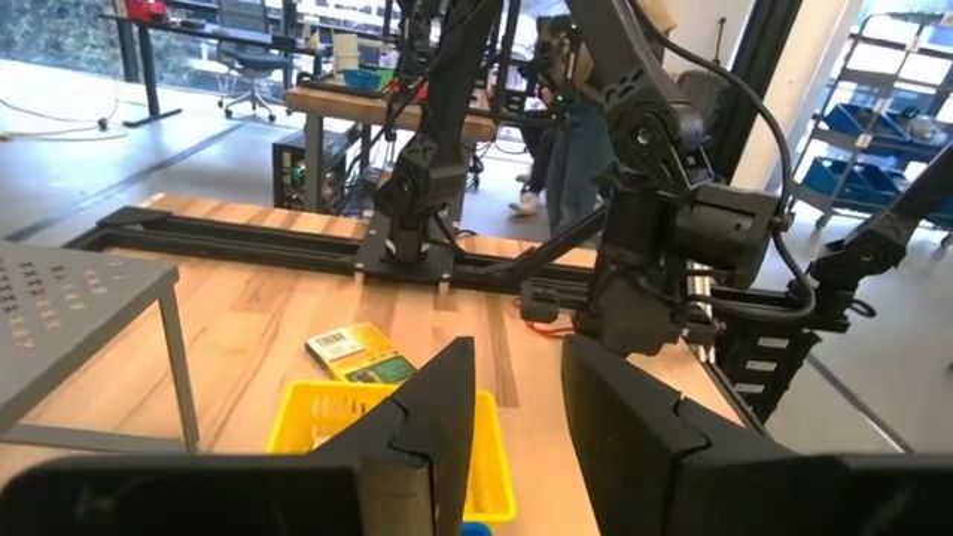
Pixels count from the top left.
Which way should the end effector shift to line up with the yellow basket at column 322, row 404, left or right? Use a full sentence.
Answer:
From the hand's current position, the yellow basket at column 322, row 404 is to the left.
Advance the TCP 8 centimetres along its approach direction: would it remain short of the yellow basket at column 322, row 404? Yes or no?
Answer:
yes
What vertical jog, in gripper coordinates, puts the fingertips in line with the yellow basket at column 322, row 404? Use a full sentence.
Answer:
In the gripper's frame, the vertical correction needed to align with the yellow basket at column 322, row 404 is 16.1 centimetres down.
